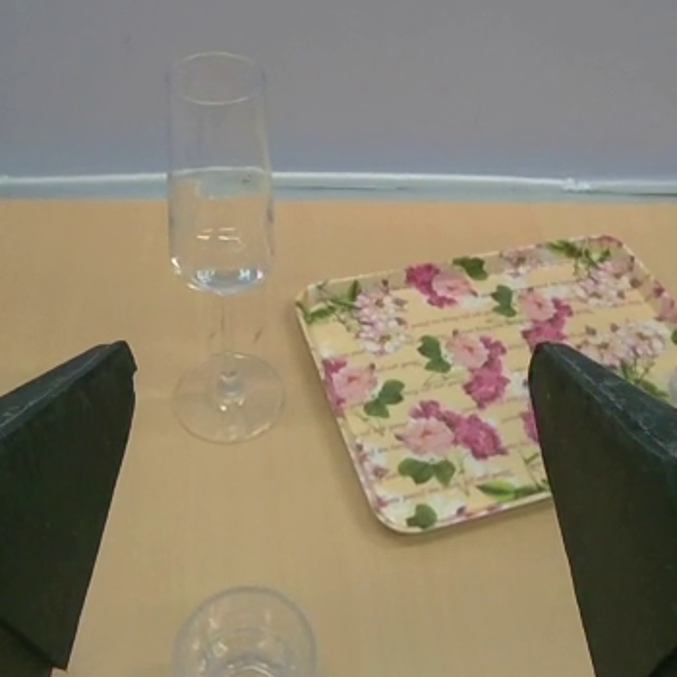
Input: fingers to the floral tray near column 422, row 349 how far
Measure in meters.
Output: 0.415
